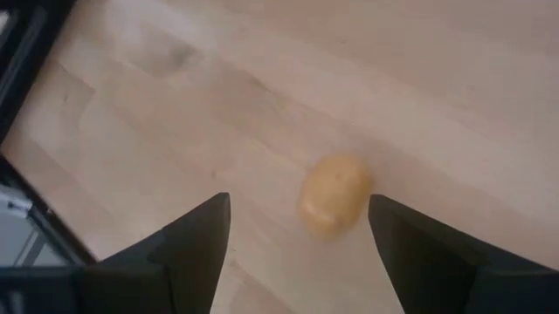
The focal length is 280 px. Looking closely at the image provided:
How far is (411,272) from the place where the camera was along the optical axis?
8.3cm

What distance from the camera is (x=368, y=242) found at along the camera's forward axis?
0.655 ft

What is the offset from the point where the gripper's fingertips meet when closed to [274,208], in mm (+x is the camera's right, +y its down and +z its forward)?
(-14, 24, 119)

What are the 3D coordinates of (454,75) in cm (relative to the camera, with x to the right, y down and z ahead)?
(12.0, -5.4, 19.3)

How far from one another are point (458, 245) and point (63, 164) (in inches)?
15.48

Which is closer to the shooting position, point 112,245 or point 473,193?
point 473,193

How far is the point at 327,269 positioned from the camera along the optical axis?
0.681 ft

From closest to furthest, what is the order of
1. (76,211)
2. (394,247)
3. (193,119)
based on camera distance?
(394,247) → (193,119) → (76,211)

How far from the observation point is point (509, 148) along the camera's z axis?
0.579 ft

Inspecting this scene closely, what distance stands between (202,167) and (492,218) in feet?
0.723

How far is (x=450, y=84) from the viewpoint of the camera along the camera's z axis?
19.3cm

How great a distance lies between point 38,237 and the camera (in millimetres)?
316

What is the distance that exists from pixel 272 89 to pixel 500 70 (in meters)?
0.161

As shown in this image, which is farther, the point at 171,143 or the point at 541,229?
the point at 171,143

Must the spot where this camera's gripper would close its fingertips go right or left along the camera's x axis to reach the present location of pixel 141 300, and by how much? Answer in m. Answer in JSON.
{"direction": "left", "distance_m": 0.034}

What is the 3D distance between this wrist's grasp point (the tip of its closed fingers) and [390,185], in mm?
113

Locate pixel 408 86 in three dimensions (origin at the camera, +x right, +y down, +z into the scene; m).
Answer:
(0.093, -0.049, 0.203)

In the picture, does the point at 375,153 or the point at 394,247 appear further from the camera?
the point at 375,153

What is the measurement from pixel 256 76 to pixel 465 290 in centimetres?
21.9

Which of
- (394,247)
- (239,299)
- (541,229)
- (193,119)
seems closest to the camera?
(394,247)

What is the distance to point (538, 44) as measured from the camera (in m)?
0.178

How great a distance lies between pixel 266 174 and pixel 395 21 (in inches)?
6.02

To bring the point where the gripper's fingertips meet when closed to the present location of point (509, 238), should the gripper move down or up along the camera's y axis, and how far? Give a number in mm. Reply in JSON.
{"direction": "down", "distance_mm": 33}

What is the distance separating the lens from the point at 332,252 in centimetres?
20.7

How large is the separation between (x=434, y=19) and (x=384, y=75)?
5.1 cm

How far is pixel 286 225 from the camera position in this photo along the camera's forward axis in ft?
0.730

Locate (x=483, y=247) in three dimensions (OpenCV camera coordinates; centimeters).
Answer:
(4.5, 2.0, 6.1)
